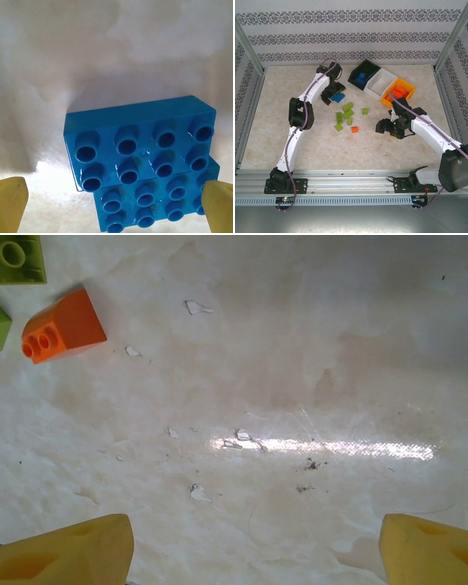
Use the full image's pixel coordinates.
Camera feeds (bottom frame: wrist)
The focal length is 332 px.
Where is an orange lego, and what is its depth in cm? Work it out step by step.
Position in the image: (64, 327)
Edge pixels: (22, 345), (95, 313)
Size in pixels = √((95 − 22)² + (345 − 313)²) = 80 px
Real size ≈ 4.2 cm
Distance from the camera = focal length × real size ÷ size in pixels = 332 × 4.2 ÷ 80 = 17.4 cm
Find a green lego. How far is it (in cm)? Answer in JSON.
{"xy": [15, 252], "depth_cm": 18.5}
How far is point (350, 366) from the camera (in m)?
0.15
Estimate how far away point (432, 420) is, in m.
0.14
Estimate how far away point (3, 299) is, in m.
0.22
